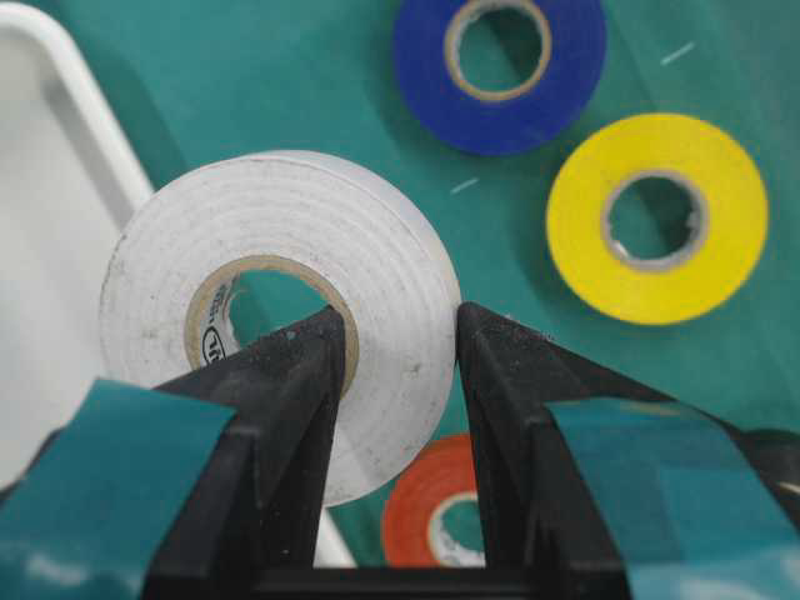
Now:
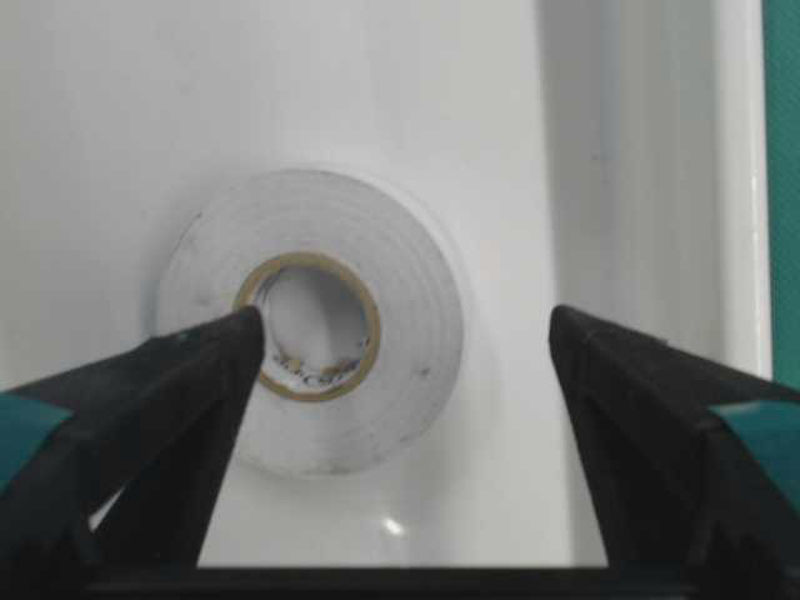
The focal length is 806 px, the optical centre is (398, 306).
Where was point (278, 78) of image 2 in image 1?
[20, 332]
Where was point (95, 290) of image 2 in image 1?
out of view
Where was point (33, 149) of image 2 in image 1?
out of view
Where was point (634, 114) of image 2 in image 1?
hidden
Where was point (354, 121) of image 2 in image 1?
[63, 340]
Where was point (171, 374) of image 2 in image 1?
on the gripper
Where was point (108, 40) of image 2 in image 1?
out of view
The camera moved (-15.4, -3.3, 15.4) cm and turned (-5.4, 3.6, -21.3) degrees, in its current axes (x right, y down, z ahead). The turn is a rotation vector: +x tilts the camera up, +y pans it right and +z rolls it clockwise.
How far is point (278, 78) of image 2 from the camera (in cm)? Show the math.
In image 1: (20, 332)
Lens distortion: small
Corrected for the turn = (20, 332) rotated by (5.4, -3.6, 21.3) degrees = (-15, 103)
Shift in x = -15 - 278 = -293 px
Pixels from centre = -15 - 398 = -413 px
Depth = (focal length × move right - pixels from centre × move ahead) / shift = (806 × (-15.4) - (-413) × 15.4) / (-293) = (-12412.4 - (-6360.2)) / (-293) = -6052.2 / (-293) = 20.7 cm
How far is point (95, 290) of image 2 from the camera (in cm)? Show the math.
In image 1: out of view, so can't triangulate
Depth ≈ 22.1 cm
